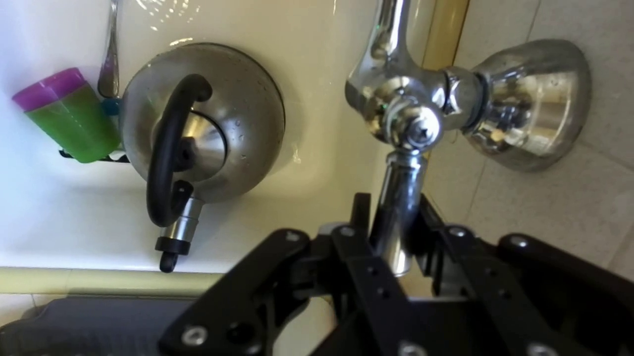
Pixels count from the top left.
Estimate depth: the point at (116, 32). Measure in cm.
43.6 cm.
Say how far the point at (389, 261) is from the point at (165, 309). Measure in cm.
35.4 cm.
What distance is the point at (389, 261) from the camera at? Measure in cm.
10.2 cm.
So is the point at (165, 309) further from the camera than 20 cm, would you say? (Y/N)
Y.
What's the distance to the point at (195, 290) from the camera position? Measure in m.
0.406 m.
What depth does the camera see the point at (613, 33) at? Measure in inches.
6.2 in.
